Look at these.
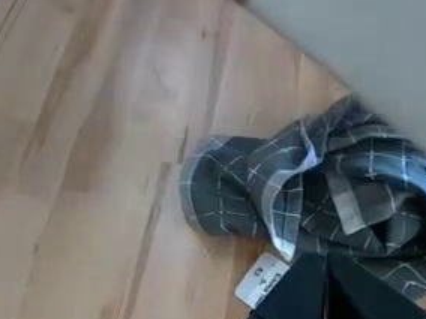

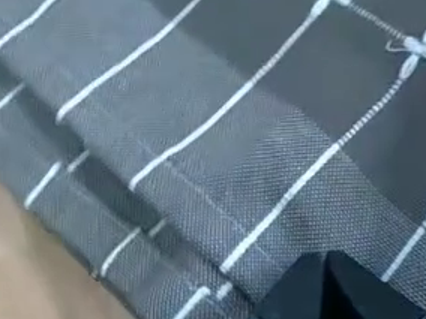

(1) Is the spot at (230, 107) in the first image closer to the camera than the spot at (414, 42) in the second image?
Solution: no
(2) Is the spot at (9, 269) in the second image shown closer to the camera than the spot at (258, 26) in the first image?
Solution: yes
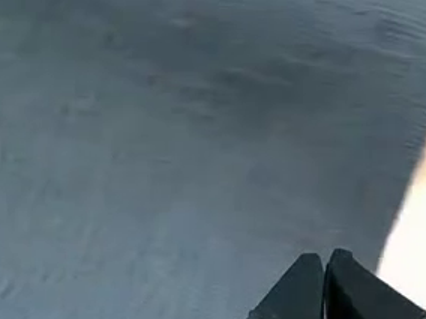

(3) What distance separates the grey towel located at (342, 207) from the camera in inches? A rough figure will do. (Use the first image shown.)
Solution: 17 inches
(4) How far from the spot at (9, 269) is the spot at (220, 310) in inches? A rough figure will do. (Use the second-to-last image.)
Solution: 3 inches
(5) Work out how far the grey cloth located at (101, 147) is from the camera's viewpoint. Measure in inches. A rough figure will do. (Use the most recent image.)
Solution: 8 inches
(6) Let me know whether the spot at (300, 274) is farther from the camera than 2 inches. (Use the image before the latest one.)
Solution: yes
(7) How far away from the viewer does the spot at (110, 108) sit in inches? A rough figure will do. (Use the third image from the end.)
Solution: 21 inches
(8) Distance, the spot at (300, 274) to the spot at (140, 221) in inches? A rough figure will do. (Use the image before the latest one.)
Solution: 2 inches
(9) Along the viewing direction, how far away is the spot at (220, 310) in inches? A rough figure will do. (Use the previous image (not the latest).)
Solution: 4 inches
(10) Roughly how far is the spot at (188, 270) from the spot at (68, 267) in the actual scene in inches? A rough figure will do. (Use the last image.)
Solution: 2 inches
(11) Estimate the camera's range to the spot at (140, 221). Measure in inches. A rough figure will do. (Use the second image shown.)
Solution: 5 inches
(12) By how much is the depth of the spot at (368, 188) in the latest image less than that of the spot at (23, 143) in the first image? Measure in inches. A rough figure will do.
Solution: 13 inches
